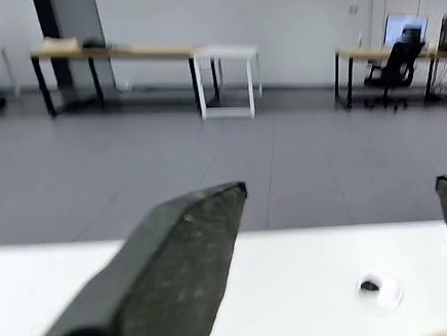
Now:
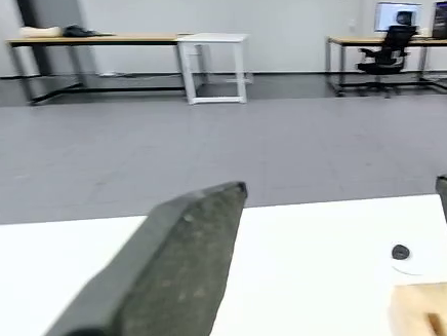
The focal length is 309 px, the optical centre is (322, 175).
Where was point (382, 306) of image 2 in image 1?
out of view
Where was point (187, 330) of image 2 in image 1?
on the gripper
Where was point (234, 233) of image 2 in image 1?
on the gripper
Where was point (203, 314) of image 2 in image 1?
on the gripper
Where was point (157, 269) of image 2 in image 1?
on the gripper
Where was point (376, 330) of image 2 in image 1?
out of view
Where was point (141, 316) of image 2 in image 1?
on the gripper
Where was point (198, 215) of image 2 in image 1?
on the gripper
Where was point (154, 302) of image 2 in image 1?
on the gripper
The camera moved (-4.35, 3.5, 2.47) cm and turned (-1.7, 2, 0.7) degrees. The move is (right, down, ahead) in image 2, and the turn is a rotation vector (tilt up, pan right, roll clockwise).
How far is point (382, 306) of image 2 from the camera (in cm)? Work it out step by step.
Same point in image 1: out of view, so can't triangulate
Depth ≈ 31.4 cm
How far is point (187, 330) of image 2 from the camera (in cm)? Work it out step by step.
Same point in image 1: it moves with the camera, so can't triangulate
Depth ≈ 6.9 cm
